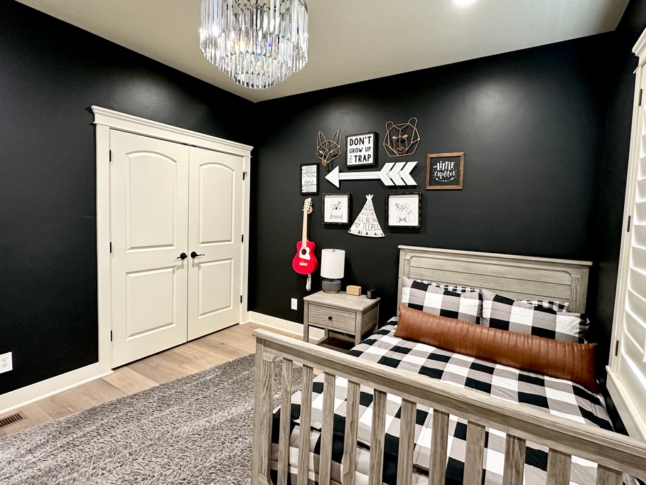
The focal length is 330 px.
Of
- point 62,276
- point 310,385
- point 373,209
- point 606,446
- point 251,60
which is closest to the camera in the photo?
point 606,446

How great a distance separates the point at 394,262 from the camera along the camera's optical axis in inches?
121

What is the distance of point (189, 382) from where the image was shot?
8.41 feet

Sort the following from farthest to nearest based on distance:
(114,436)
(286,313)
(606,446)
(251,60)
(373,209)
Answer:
(286,313)
(373,209)
(114,436)
(251,60)
(606,446)

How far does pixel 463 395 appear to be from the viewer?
0.87 meters

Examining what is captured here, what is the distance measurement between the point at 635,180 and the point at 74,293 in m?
3.41

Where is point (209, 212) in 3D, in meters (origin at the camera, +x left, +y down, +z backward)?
(1.19, -0.32, -3.40)

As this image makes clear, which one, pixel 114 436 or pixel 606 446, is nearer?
pixel 606 446

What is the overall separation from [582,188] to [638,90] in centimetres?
98

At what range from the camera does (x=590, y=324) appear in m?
2.15

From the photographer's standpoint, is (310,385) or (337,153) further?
(337,153)

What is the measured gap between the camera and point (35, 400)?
227 centimetres

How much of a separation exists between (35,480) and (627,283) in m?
2.87

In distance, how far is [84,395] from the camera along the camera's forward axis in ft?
7.75

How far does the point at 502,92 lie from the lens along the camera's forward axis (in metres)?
2.53

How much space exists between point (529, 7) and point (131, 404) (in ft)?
11.6

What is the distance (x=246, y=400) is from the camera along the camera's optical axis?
2.35 meters

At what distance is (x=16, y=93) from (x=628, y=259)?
3.51 meters

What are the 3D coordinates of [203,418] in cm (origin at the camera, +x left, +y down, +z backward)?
(77, 113, -214)

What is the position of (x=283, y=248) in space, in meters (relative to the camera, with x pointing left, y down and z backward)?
(0.46, 0.07, -3.75)

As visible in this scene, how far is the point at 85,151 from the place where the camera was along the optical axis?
2412 millimetres

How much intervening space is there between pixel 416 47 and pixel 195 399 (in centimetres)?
301

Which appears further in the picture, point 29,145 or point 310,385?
point 29,145
